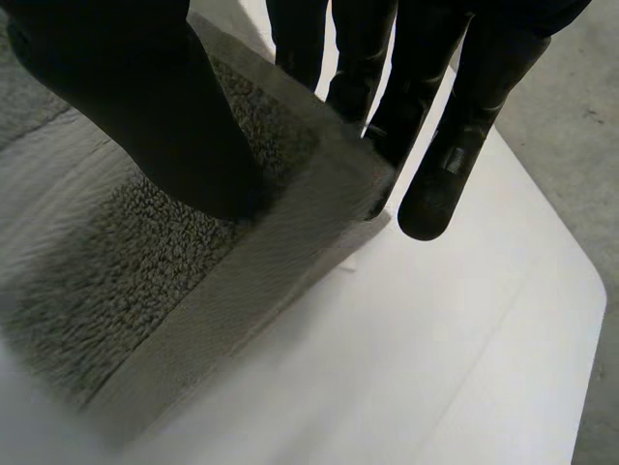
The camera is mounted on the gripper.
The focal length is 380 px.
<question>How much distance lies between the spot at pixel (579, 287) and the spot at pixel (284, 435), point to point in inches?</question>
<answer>19.3 in</answer>
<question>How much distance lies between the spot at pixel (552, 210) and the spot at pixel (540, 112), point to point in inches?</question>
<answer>5.9 in</answer>
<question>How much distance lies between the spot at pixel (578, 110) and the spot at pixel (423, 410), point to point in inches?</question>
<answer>19.3 in</answer>
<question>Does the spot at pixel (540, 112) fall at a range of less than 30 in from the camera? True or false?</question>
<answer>true</answer>
